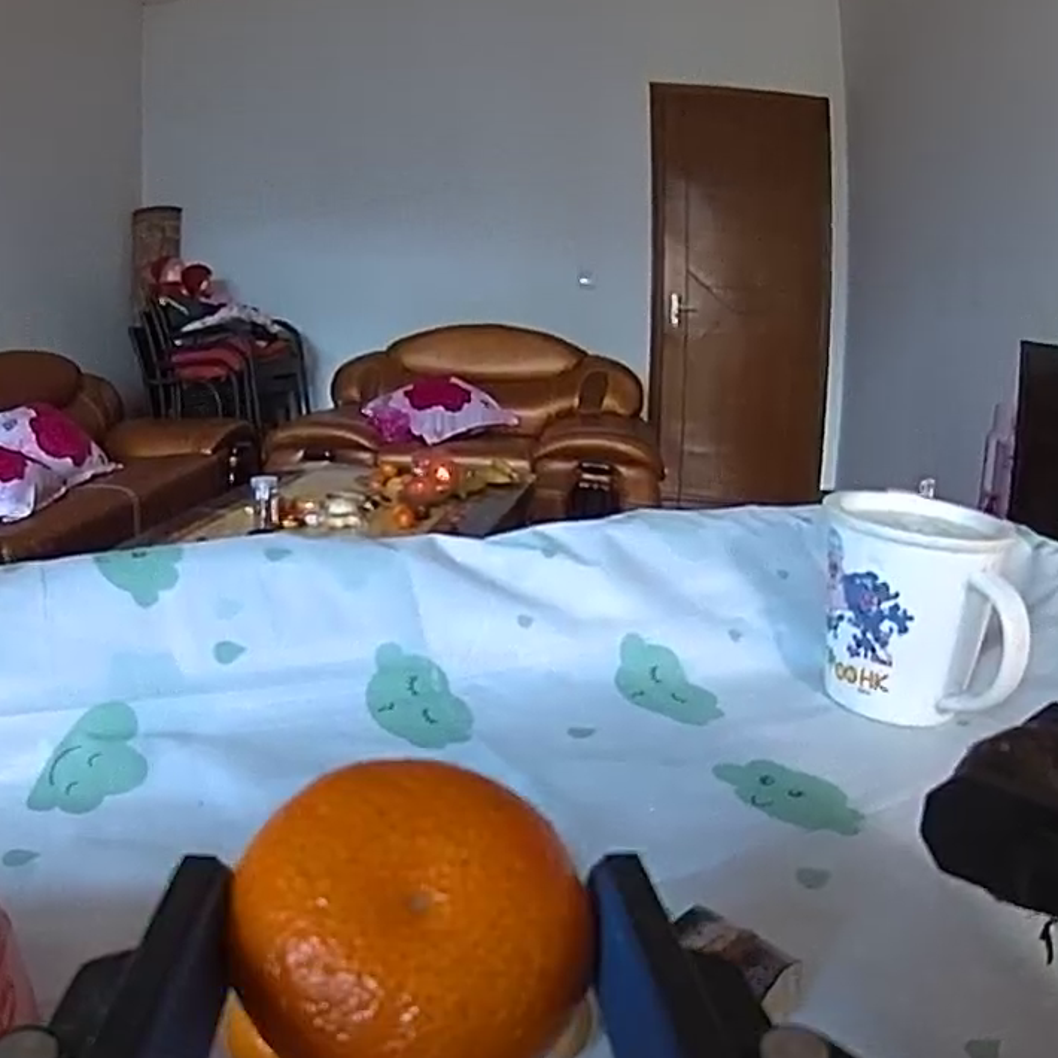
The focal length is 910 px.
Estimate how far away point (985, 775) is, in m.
0.129
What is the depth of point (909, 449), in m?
3.124
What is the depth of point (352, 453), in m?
3.387
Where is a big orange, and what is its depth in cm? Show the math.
Position in the image: (406, 908)
Edges: (228, 936), (590, 936)
Size in pixels = 590 − 228 = 362 px
Real size ≈ 4.3 cm
Depth = focal length × real size / size in pixels = 910 × 4.3 / 362 = 10.8 cm
